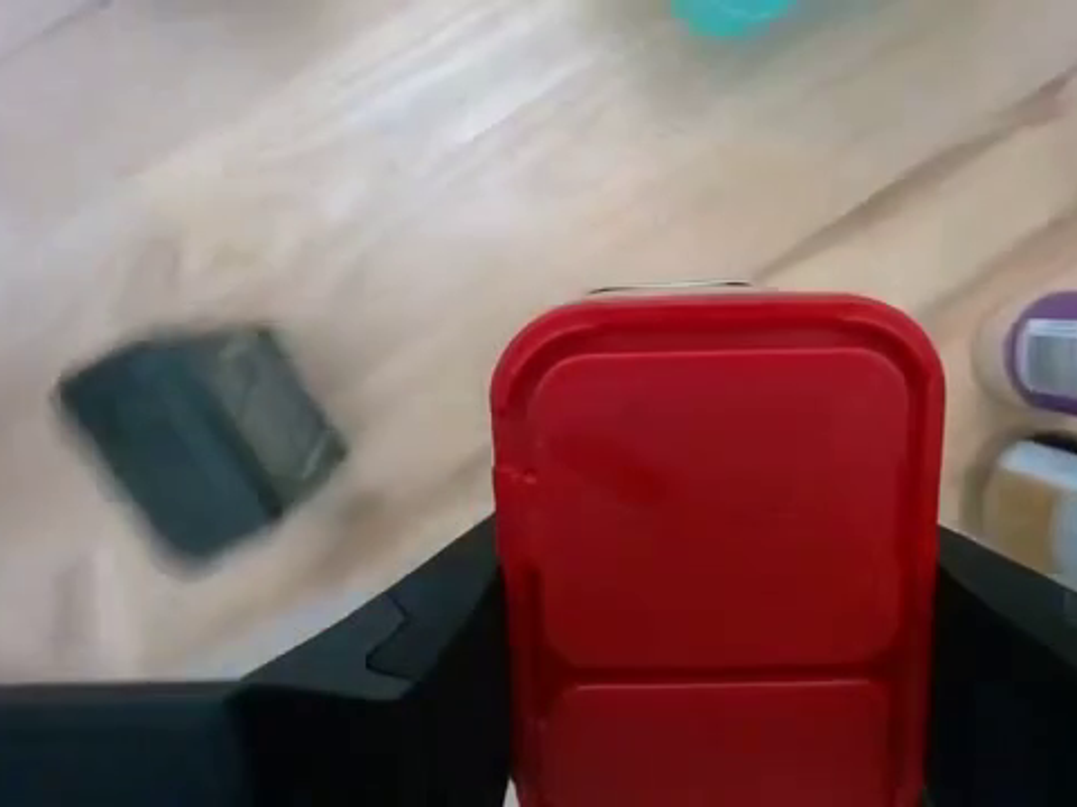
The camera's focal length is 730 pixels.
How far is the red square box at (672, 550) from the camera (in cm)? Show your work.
True span ≈ 4.7 cm
Edges: (499, 550), (936, 550)
Span in pixels = 936 - 499 = 437 px
Distance = focal length · true span / span in pixels = 730 · 4.7 / 437 = 7.9 cm
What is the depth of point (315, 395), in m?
0.26
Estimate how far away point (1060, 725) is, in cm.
6.0
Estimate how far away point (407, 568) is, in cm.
27.3
